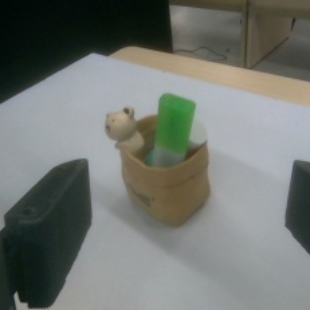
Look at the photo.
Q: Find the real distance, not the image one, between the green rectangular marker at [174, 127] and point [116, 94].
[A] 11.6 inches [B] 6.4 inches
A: A
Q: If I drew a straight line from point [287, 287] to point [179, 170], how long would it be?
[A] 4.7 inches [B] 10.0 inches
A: A
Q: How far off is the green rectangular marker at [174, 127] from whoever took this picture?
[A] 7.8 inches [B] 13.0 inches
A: A
